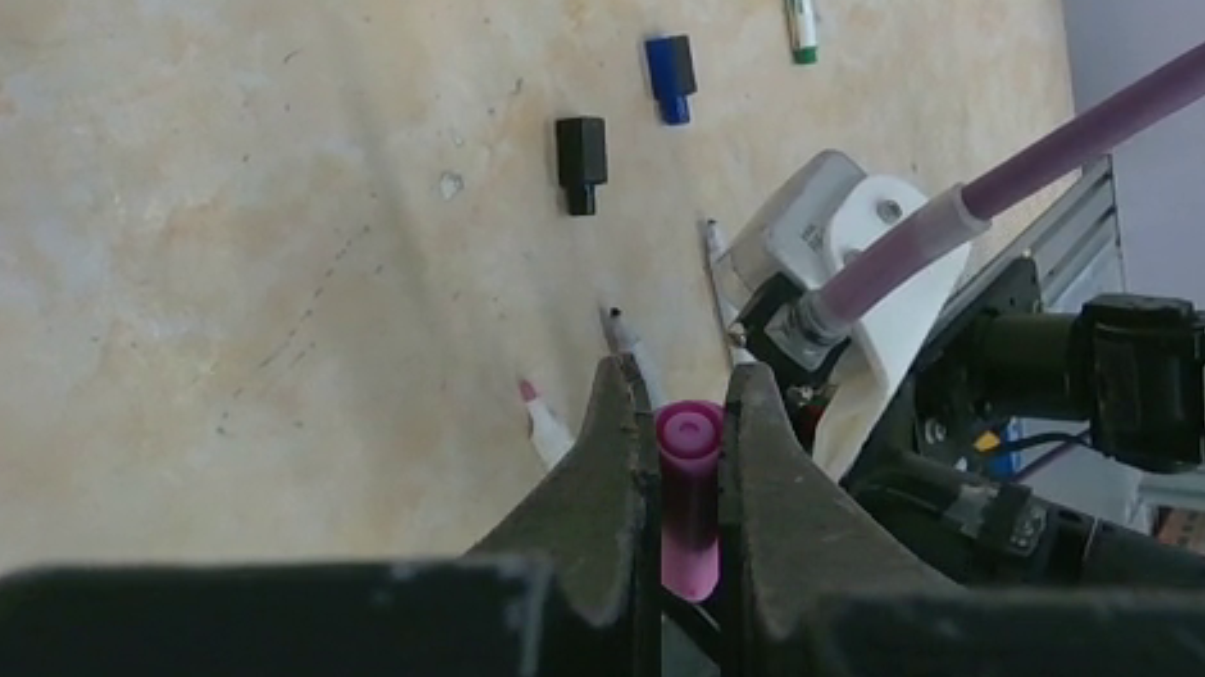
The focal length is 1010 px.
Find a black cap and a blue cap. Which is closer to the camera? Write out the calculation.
Black cap: at (583, 134), depth ≈ 33.6 cm
Blue cap: at (667, 52), depth ≈ 37.4 cm
Compare the depths: 33.6 < 37.4
Closer to the camera: black cap
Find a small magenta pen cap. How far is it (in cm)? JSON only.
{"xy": [690, 424], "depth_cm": 11.3}
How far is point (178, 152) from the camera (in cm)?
24.2
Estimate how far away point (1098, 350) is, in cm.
52.6
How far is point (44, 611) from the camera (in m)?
0.034
